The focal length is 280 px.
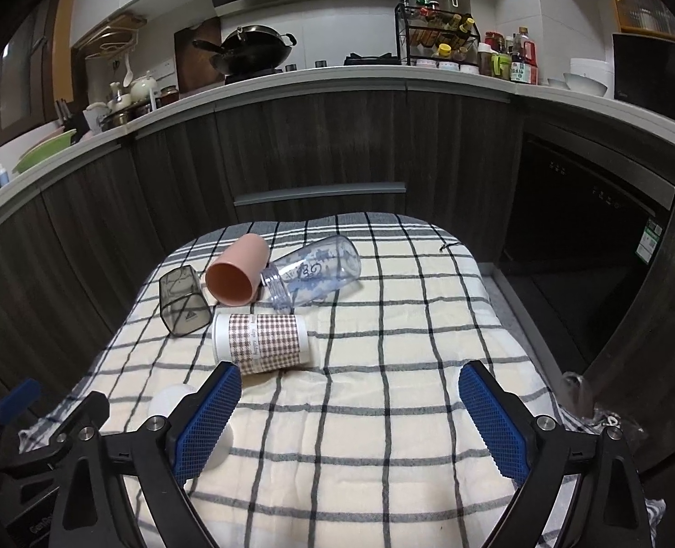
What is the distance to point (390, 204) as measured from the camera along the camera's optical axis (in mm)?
930

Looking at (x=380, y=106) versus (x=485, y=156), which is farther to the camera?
(x=485, y=156)

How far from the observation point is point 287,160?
2.773 ft

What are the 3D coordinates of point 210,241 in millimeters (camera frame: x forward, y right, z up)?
(555, -273, 71)

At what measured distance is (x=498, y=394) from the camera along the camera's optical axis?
0.255ft

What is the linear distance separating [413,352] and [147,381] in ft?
1.077

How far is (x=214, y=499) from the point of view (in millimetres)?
168

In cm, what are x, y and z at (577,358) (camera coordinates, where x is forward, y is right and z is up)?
(52.7, 65.2, -22.2)

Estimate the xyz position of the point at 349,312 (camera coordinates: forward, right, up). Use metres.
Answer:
(0.354, 0.015, -0.050)

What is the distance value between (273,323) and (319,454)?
0.133 m

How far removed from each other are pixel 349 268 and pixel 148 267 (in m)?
0.956

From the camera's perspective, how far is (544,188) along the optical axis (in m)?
0.657

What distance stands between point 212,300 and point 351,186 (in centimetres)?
64.1

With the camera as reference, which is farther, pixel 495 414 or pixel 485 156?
pixel 485 156

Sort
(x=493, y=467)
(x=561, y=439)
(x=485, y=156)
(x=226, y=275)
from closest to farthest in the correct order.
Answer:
(x=561, y=439), (x=493, y=467), (x=226, y=275), (x=485, y=156)

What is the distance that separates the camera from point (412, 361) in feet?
0.931

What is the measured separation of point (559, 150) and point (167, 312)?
3.145 ft

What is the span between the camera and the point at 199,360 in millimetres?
303

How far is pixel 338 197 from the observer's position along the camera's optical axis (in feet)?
3.010

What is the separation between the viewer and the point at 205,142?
0.789m

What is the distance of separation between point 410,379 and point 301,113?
2.599 ft

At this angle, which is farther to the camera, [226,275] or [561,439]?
[226,275]

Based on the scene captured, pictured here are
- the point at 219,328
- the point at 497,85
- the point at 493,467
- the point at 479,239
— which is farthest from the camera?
the point at 479,239
